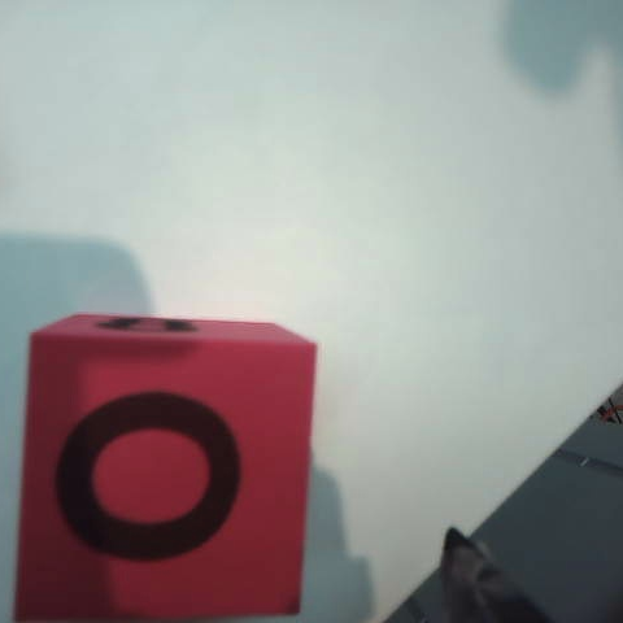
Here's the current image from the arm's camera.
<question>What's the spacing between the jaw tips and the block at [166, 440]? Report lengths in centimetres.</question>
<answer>1.9 centimetres</answer>
